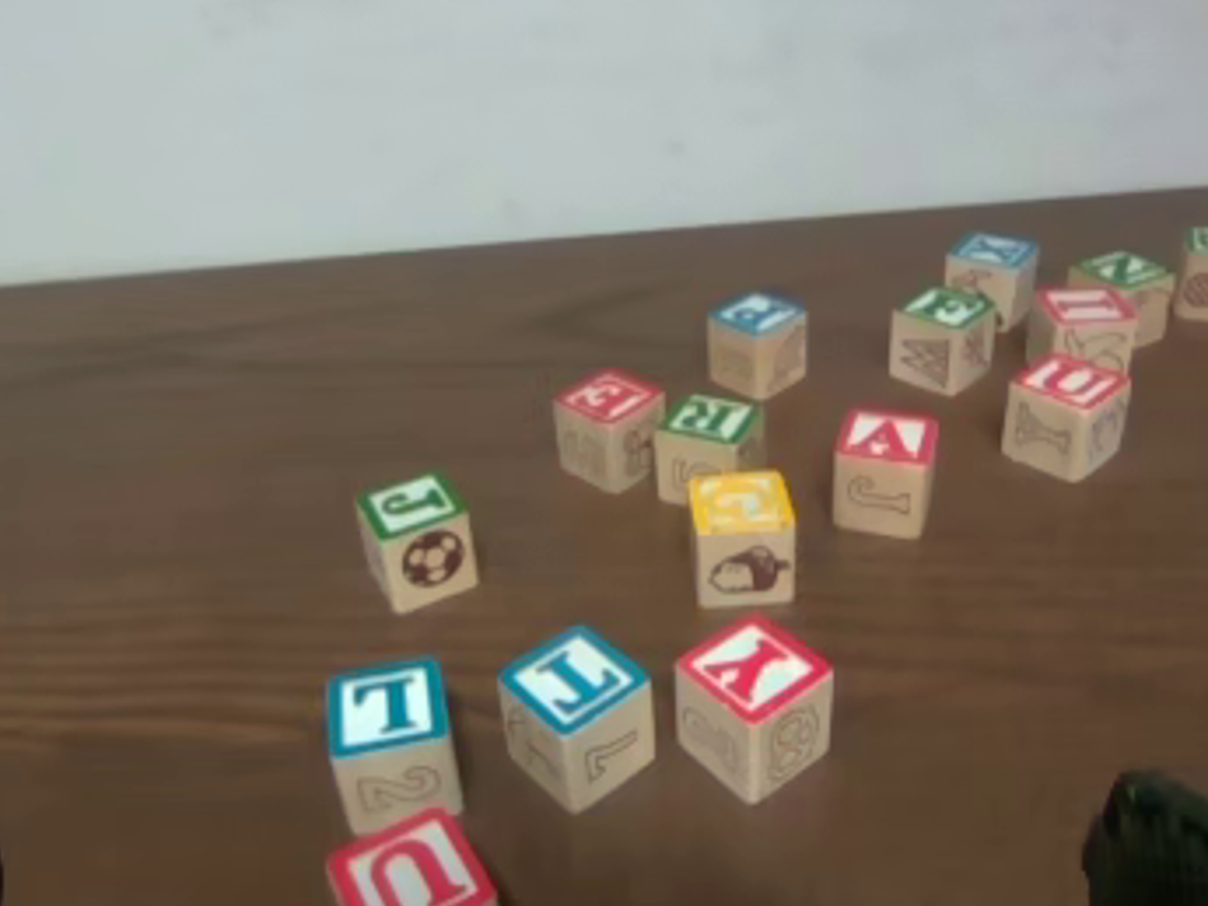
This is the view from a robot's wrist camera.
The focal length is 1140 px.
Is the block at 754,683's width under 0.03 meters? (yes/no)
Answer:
no
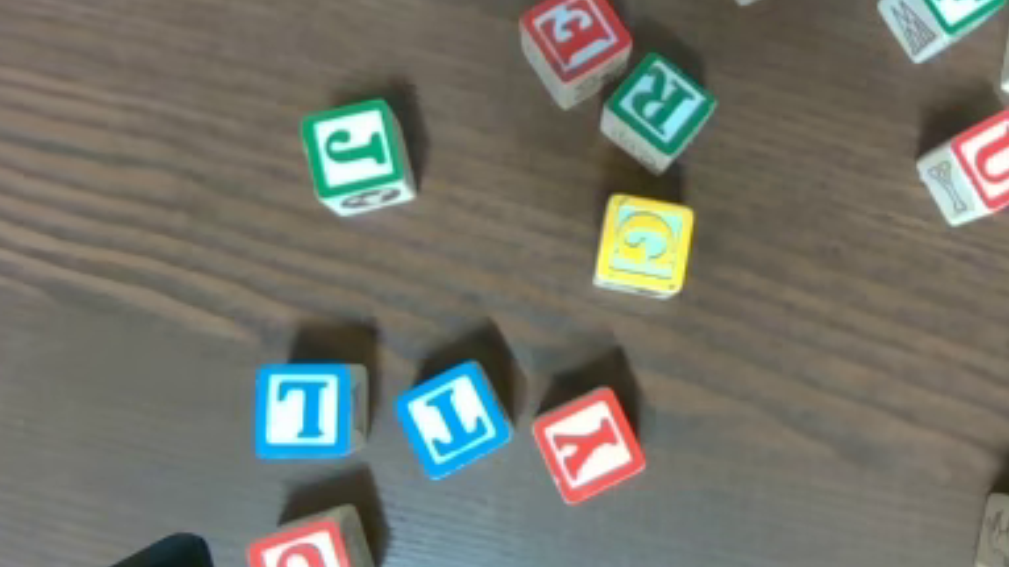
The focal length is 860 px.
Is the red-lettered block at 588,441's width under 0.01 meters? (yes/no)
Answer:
no
